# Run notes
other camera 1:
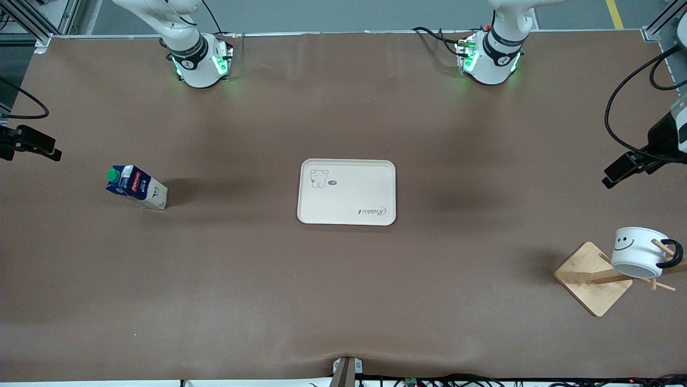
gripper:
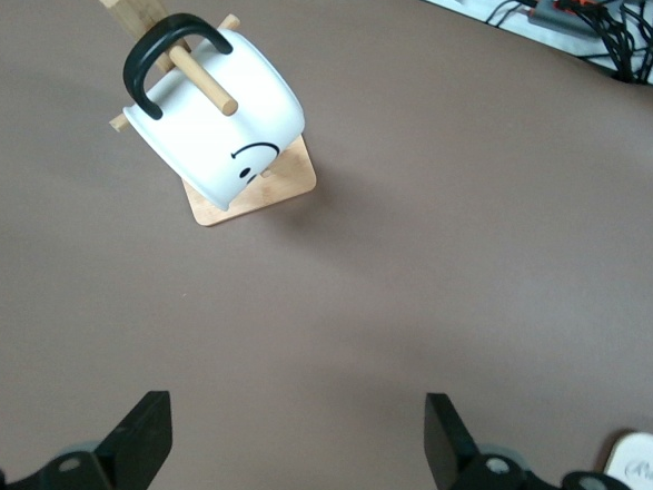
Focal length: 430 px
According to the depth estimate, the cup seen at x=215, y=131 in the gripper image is 26 cm from the camera.
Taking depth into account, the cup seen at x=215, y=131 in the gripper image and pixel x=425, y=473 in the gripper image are 49 cm apart.
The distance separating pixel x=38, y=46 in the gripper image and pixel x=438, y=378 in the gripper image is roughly 67 cm.
